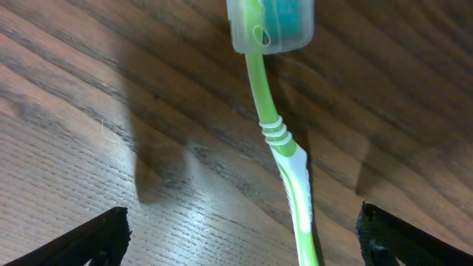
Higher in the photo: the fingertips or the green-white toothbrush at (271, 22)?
The green-white toothbrush at (271, 22) is higher in the photo.
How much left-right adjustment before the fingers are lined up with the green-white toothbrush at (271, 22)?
10 millimetres right, roughly.
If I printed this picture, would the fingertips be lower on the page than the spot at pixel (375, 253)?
No.
